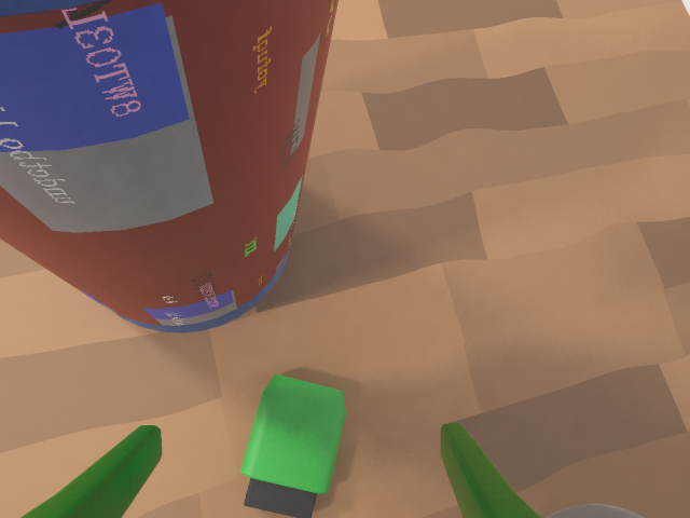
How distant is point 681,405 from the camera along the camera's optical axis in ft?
0.572

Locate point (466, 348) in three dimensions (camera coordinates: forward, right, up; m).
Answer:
(0.167, 0.041, -0.030)

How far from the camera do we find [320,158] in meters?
0.179

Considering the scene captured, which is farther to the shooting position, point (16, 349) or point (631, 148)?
point (631, 148)

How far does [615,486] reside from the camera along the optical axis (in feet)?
0.532

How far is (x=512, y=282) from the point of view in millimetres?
177

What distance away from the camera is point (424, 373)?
162 millimetres

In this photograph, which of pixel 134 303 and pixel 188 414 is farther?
pixel 188 414

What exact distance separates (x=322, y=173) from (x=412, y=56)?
6.5 cm

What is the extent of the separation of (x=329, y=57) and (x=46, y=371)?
14.6 centimetres

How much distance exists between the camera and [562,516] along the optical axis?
116 millimetres

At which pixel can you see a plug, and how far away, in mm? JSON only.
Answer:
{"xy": [292, 446], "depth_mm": 139}

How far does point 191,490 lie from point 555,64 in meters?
0.212

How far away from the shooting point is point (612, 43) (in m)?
0.219

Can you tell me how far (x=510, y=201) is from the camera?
187 millimetres

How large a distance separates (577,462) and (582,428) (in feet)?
0.036

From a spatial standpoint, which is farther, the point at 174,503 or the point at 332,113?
the point at 332,113

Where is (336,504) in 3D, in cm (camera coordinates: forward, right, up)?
(14.7, -0.2, -7.3)
